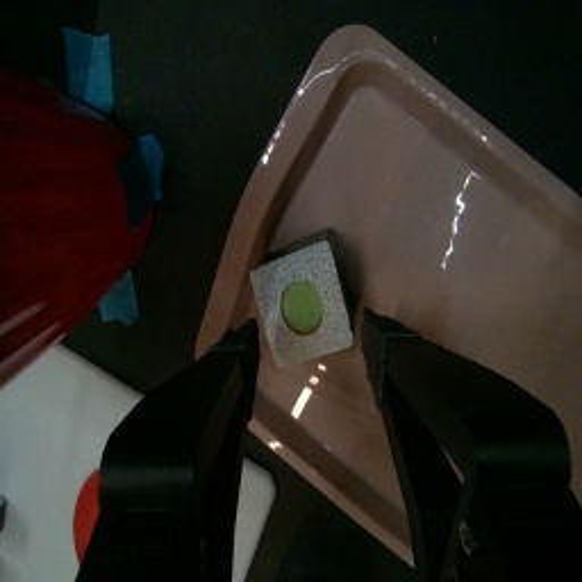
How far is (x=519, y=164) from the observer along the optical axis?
0.465 ft

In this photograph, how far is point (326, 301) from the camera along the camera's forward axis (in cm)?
15.2

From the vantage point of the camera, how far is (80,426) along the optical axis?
20.6 centimetres

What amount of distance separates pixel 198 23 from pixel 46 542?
254 millimetres

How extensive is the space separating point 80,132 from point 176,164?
4.5 centimetres

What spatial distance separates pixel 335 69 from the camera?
0.14m

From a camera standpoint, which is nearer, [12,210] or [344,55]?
[12,210]

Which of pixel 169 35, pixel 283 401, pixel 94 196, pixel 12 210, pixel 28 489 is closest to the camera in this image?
pixel 12 210

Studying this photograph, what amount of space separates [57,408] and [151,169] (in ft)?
0.40

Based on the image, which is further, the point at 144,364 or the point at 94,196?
the point at 144,364

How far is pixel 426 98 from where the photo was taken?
143 mm

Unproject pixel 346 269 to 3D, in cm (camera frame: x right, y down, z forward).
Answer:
(2.5, -0.8, 16.9)

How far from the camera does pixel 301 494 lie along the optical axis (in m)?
0.20

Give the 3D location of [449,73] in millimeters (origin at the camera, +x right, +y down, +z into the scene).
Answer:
(64, -67, 145)

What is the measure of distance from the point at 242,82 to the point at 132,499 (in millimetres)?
135

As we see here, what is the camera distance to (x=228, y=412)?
0.10 metres

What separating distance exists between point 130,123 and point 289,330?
0.11m

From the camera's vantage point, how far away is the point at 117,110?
0.17 m

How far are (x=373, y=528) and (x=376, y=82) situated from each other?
6.48 inches

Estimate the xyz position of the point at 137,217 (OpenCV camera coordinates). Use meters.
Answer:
(-0.071, -0.026, 0.162)

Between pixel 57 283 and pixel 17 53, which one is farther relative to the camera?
pixel 17 53

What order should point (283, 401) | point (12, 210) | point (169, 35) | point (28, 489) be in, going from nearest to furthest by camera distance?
1. point (12, 210)
2. point (169, 35)
3. point (283, 401)
4. point (28, 489)

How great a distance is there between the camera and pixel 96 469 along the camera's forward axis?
21.0 centimetres
